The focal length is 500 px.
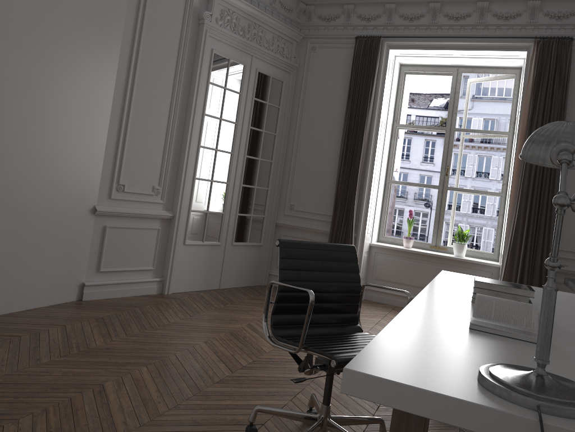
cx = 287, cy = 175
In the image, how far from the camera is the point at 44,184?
3784 millimetres

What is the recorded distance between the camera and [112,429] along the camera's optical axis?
2.20 m

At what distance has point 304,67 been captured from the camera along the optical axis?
6255mm

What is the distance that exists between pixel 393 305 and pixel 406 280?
0.33 m

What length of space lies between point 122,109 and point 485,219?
6.58 meters

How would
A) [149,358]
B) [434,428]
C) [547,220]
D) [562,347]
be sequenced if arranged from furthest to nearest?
[547,220] → [149,358] → [434,428] → [562,347]

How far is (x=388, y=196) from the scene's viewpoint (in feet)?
21.4

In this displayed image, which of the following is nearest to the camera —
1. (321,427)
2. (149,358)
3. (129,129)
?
(321,427)

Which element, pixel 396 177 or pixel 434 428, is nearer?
pixel 434 428

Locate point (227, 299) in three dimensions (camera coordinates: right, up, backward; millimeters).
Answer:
(-608, -1257, -5044)

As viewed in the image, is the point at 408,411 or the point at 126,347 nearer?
the point at 408,411

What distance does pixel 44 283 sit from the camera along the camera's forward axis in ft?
12.8

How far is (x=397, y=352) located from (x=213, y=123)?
416 centimetres

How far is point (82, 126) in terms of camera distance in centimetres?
407

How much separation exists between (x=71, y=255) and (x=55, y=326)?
0.76 metres

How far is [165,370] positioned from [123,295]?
1.79 metres

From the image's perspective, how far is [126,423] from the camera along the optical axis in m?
2.27

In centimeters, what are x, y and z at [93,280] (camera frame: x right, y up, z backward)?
(-170, -92, -435)

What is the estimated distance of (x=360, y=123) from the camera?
5.84 m

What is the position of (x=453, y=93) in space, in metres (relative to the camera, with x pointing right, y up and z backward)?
(2.08, 1.03, -6.20)

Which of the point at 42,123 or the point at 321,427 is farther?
the point at 42,123

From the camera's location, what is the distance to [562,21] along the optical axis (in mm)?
5183

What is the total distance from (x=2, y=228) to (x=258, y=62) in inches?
127
